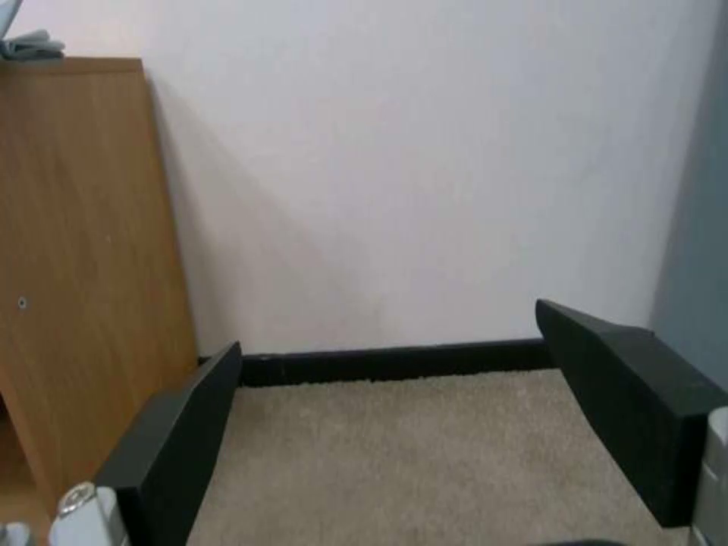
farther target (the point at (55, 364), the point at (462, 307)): point at (462, 307)
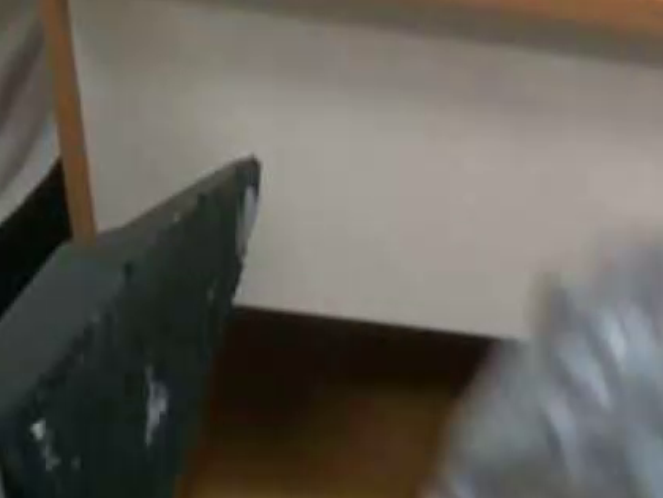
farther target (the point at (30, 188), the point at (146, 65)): point at (30, 188)
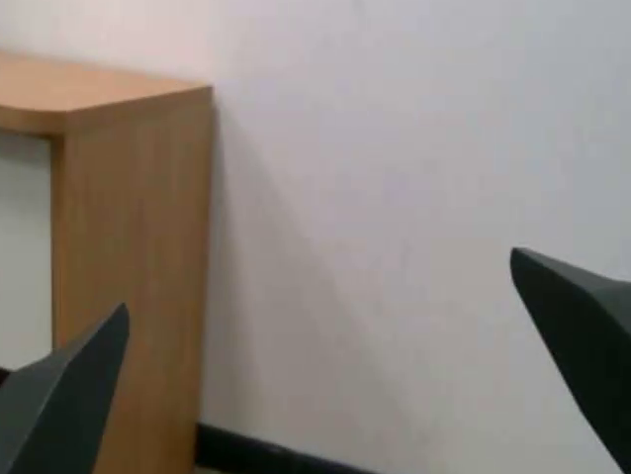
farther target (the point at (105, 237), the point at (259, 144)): point at (259, 144)
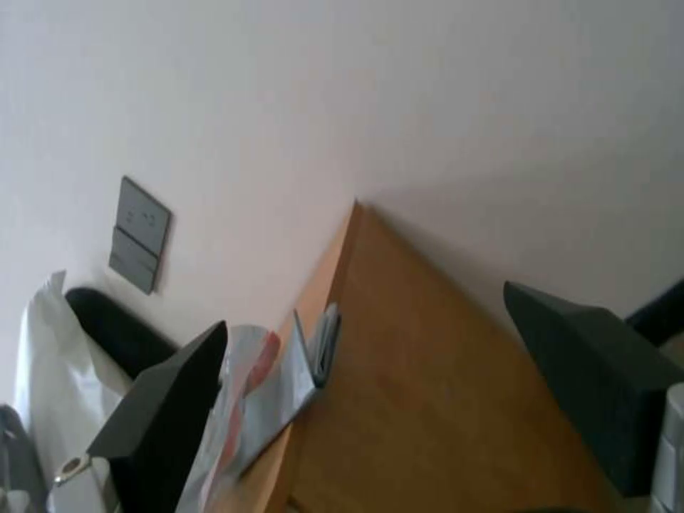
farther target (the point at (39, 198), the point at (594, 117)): point at (39, 198)
